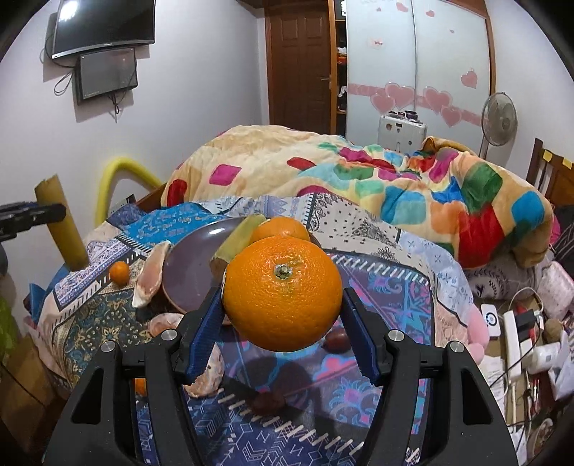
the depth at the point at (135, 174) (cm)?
114.2 cm

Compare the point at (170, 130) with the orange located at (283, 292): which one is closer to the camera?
the orange located at (283, 292)

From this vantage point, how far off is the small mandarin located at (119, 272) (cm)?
24.0 cm

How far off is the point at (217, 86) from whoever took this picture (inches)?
64.2 in

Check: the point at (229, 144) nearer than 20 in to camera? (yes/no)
no

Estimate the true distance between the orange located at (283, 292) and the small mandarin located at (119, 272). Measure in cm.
26.6 cm

